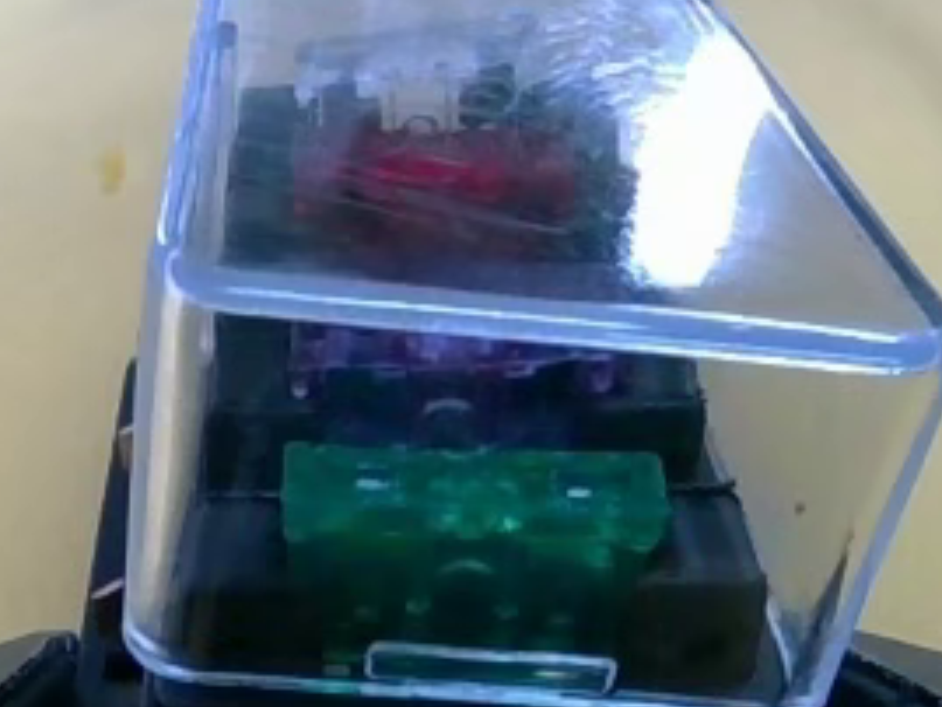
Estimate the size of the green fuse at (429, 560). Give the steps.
Physical size ≈ 1.9 cm
Edge pixels: (291, 559), (641, 563)
Size in the image = sqrt((641 - 291)^2 + (563 - 559)^2) = 350 px
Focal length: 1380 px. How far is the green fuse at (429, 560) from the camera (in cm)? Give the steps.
Depth = focal length * physical size / size in the image = 1380 * 1.9 / 350 = 7.5 cm
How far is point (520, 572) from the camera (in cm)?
7.6
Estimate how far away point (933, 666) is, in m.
0.083
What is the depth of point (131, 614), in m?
0.076
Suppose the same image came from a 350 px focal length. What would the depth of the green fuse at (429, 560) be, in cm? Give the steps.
Depth = focal length * physical size / size in the image = 350 * 1.9 / 350 = 1.9 cm
